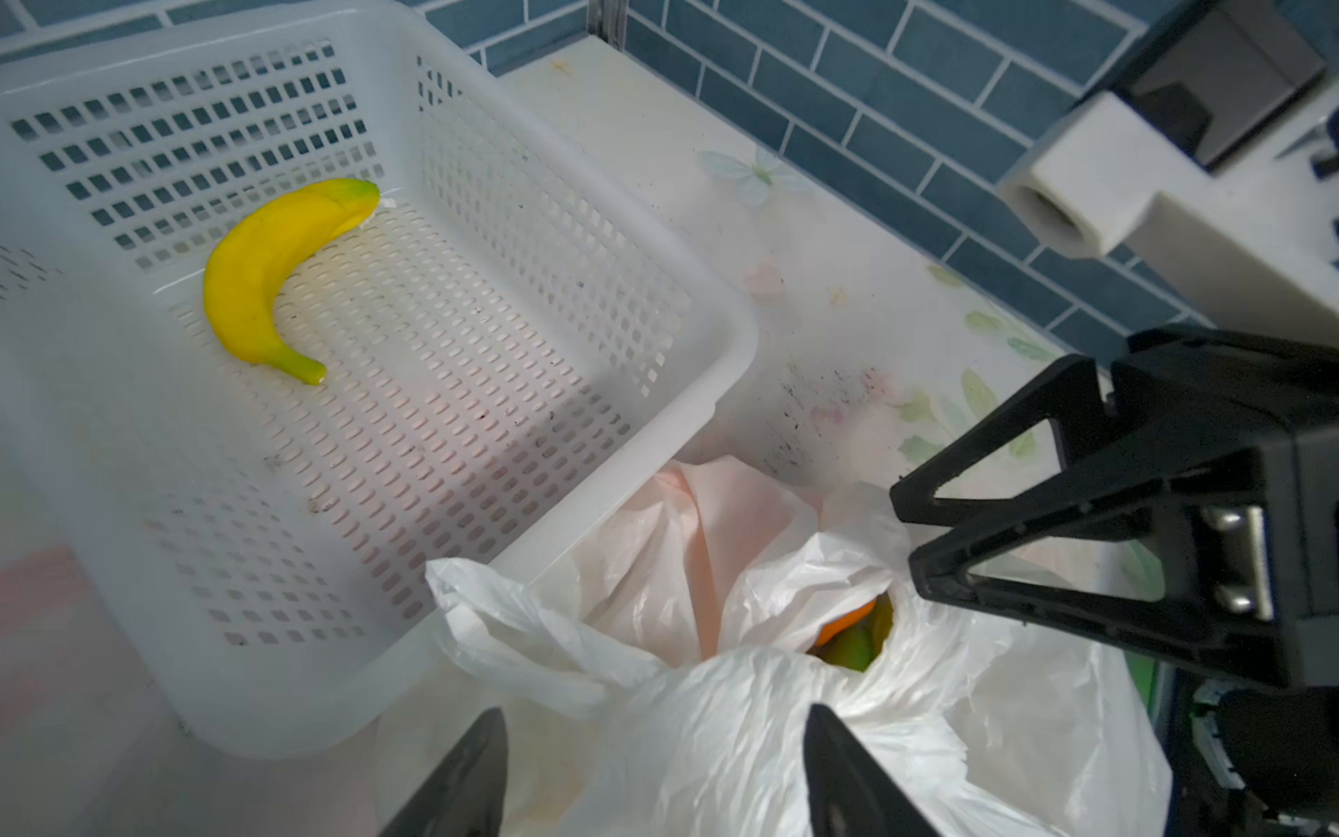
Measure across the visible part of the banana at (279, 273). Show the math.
Physical size ≈ 12.3 cm
Edge pixels: (253, 362), (306, 186)
Size in the image = sqrt((306 - 253)^2 + (362 - 186)^2) = 184 px
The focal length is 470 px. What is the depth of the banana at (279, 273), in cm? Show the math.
Distance = focal length * physical size / size in the image = 470 * 12.3 / 184 = 31.4 cm
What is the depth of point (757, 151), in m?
0.49
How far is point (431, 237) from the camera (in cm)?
36.1
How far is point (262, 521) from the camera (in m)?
0.24
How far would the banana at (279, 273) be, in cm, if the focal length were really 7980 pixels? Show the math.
Distance = focal length * physical size / size in the image = 7980 * 12.3 / 184 = 533.4 cm
